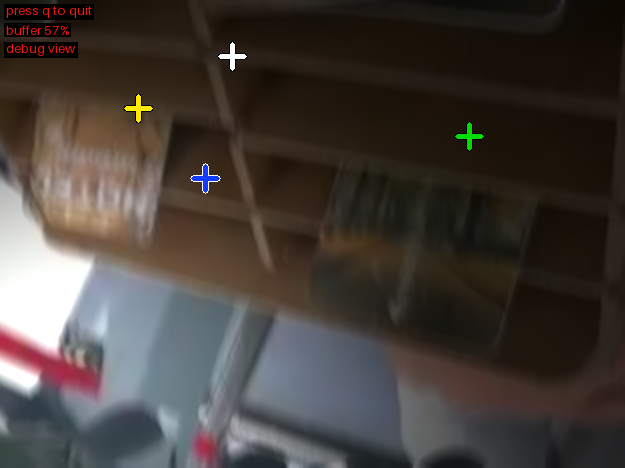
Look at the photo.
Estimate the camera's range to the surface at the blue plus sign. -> 26.2 cm
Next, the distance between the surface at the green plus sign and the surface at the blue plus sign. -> 8.7 cm
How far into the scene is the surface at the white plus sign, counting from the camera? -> 21.6 cm
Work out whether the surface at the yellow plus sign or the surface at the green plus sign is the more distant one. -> the surface at the yellow plus sign
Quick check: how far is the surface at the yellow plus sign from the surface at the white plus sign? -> 4.9 cm
